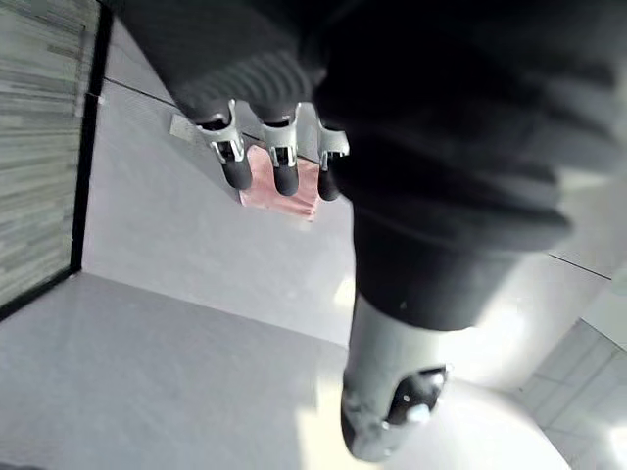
camera-to-point <185, 215> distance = 123.8 cm
point <233, 361> z-depth = 116.7 cm
farther object (point <217, 124> | point <304, 261>) = Point <304, 261>
point-to-point distance point <89, 168>–point <304, 261> = 92.2 cm
point <108, 186> distance from lens = 118.6 cm
depth of point <65, 184> = 110.6 cm
Euclidean distance point <185, 215> to point <65, 184> = 42.7 cm
depth reading for point <89, 168> = 114.5 cm
